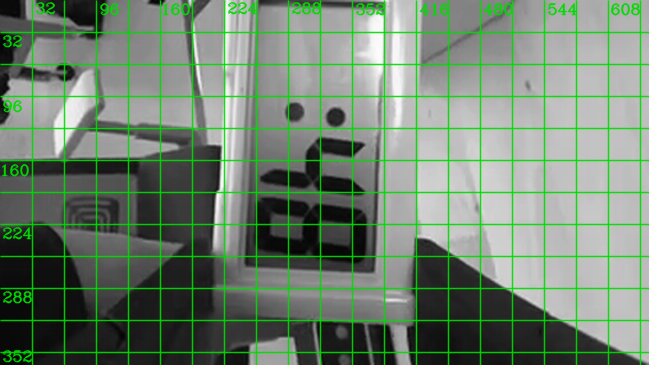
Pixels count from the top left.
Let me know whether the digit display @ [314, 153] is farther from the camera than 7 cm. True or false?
true
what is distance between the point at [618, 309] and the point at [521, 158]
Around 8.9 cm.
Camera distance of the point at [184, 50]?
About 246.7 cm from the camera.
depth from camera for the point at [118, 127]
130.8 cm from the camera.
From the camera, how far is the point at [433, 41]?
35.7 cm from the camera.
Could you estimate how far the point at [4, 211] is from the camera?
Its depth is about 129.3 cm.
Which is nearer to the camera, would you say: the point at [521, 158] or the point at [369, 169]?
The point at [369, 169] is closer.
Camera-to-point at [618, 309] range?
Its depth is about 30.1 cm.
